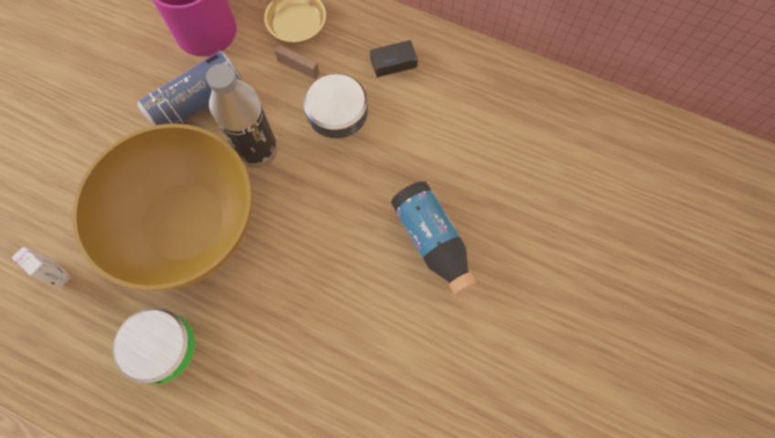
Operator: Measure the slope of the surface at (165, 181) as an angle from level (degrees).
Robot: ~33 deg
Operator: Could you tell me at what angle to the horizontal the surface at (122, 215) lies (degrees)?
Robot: ~39 deg
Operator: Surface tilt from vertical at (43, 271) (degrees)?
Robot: ~0 deg
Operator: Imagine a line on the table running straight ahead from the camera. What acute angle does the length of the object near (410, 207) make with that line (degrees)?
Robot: ~27 deg
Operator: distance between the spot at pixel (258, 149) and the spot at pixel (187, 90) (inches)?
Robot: ~5.1 inches
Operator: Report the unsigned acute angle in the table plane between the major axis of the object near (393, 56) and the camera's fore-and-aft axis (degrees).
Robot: ~75 deg
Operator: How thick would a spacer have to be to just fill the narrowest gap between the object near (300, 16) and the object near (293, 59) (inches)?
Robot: ~0.5 inches
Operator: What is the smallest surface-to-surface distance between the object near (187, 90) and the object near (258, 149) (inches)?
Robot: ~2.2 inches
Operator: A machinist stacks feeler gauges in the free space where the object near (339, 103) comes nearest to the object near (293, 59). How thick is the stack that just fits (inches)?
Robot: ~0.8 inches
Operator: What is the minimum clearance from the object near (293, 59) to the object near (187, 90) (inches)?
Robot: ~2.3 inches
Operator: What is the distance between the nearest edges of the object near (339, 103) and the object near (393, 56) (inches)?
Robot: ~1.4 inches
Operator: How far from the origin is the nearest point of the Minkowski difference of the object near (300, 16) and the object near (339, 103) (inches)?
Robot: ~3.0 inches
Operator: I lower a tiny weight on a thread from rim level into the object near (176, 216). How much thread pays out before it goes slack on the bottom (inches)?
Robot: ~2.6 inches
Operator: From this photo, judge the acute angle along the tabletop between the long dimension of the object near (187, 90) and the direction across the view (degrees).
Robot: ~38 deg
